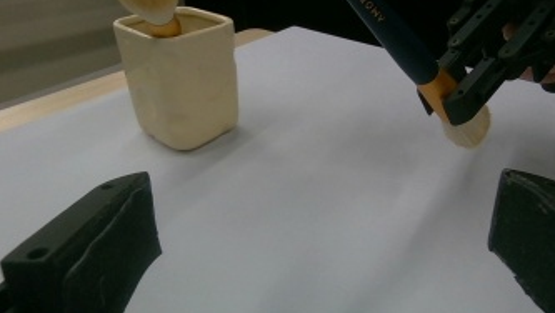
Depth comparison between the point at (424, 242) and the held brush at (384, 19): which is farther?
The point at (424, 242)
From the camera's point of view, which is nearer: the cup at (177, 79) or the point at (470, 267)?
The point at (470, 267)
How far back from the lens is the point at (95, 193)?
3.1 inches
